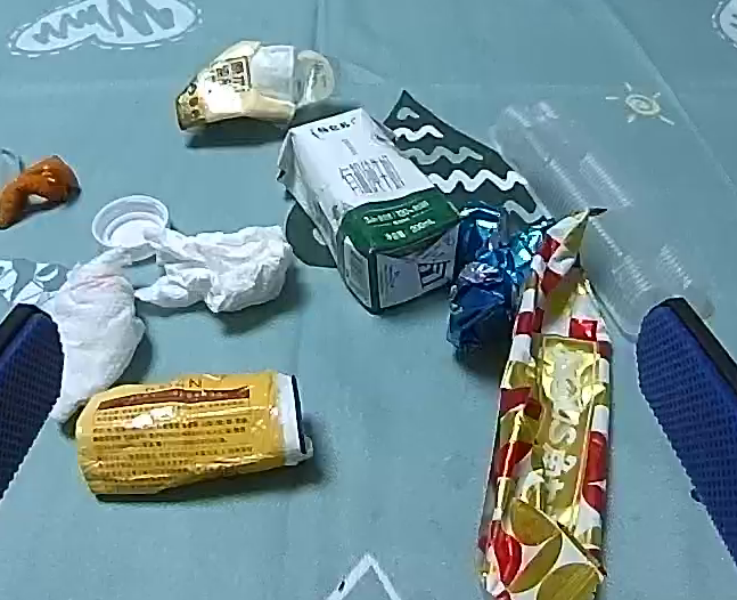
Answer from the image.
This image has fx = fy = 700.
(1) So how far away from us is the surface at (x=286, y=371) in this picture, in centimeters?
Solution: 29.9 cm
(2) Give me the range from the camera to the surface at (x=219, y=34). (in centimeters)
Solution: 50.4 cm
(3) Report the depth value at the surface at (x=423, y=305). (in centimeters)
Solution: 32.3 cm
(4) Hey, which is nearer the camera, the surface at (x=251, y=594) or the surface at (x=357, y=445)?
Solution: the surface at (x=251, y=594)
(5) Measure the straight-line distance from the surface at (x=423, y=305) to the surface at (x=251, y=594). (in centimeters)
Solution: 15.3 cm
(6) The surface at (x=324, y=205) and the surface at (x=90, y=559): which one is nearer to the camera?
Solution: the surface at (x=90, y=559)
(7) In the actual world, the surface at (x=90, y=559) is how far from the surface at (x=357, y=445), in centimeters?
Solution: 11.1 cm
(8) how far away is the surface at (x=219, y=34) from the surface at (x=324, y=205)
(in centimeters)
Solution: 25.7 cm
